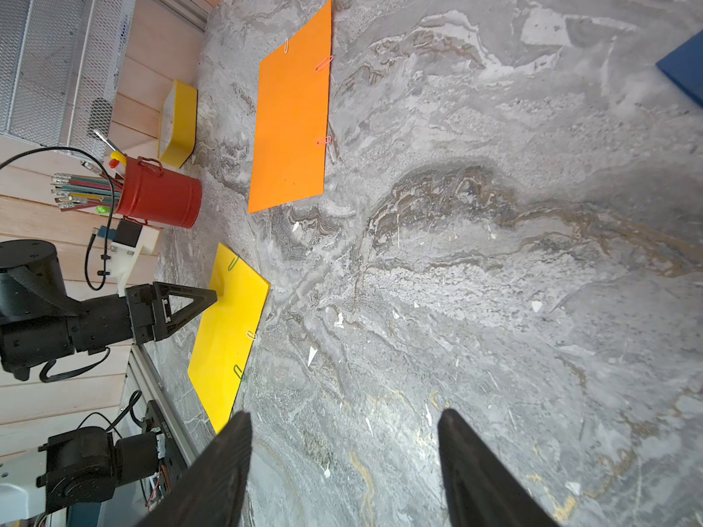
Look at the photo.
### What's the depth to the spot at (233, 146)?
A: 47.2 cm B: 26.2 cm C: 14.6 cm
A

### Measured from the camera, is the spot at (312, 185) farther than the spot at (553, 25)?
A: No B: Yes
B

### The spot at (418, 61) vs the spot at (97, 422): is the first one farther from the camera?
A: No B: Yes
A

